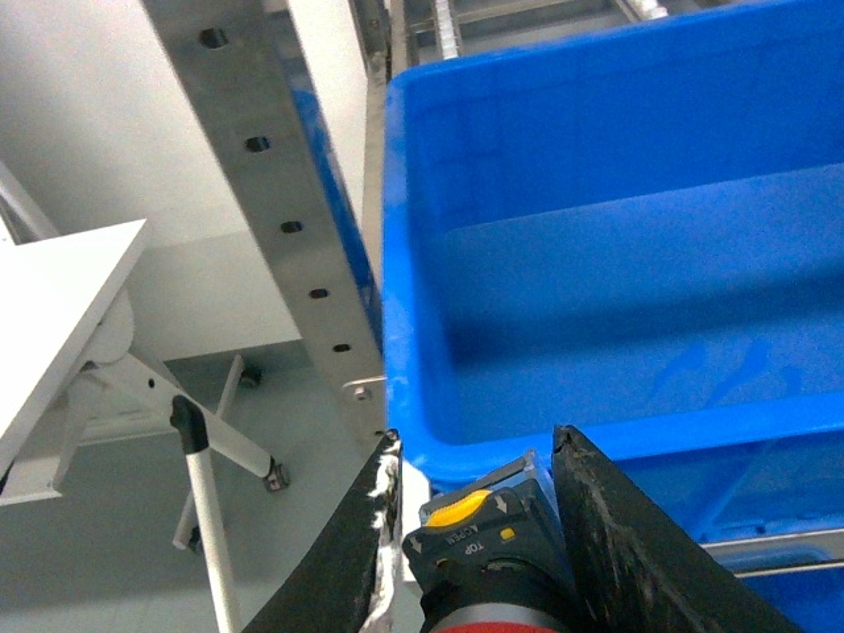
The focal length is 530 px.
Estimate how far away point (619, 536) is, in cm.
7.2
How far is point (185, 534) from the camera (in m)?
1.135
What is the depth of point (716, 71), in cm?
40.7
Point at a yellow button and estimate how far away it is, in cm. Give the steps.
Pixel: (450, 514)
Opposite edges: (428, 525), (486, 497)
Apparent size = √((486 − 428)² + (525 − 497)²) = 64 px
Actual size ≈ 1.1 cm
Depth = focal length × actual size ÷ apparent size = 530 × 1.1 ÷ 64 = 9.1 cm
